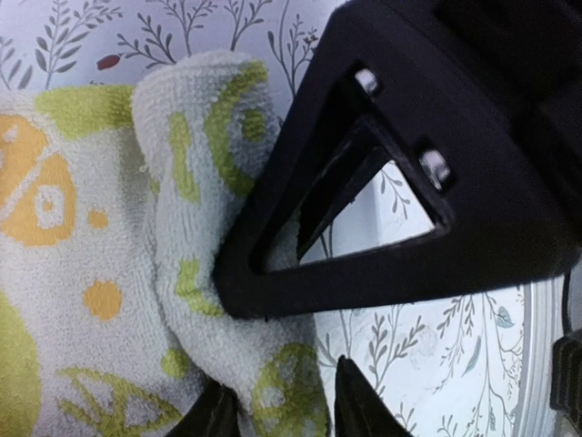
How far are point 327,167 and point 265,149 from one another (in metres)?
0.017

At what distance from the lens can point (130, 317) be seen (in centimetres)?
8.2

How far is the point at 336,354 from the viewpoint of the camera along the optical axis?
11.7cm

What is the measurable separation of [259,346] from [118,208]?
0.058 m

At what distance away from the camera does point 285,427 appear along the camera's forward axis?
0.069 m

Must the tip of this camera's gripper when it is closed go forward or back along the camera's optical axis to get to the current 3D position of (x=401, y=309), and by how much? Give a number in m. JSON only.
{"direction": "forward", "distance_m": 0.041}

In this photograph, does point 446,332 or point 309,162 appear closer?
point 309,162

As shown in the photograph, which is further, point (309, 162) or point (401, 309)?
point (401, 309)

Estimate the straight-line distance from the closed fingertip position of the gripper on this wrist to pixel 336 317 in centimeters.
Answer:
3.3

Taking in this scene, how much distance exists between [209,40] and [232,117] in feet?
0.221

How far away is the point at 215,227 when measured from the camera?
76 mm

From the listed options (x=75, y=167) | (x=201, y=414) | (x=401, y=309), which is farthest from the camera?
(x=401, y=309)

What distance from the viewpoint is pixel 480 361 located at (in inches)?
6.24

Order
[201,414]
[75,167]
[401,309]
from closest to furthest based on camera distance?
1. [201,414]
2. [75,167]
3. [401,309]

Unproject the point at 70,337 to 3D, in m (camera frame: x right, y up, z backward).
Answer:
(-0.068, -0.038, -0.075)

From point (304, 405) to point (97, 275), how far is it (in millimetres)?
70

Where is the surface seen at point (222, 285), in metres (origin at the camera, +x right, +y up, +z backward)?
(-0.017, -0.018, -0.077)

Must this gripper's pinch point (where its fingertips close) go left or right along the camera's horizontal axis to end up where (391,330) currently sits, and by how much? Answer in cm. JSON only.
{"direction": "right", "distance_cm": 4.7}

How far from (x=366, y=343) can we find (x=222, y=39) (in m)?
0.146

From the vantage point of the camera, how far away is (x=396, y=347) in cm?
13.0

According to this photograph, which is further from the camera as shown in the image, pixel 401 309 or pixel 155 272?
pixel 401 309

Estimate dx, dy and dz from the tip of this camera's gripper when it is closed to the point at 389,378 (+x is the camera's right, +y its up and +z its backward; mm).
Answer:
(47, -25, -33)

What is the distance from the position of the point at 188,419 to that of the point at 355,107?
0.082 m

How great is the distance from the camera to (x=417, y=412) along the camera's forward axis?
0.430 ft

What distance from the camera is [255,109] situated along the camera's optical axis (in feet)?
0.254

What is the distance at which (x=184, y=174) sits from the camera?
0.072m

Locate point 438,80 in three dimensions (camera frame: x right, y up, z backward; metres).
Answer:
(0.025, 0.022, -0.045)
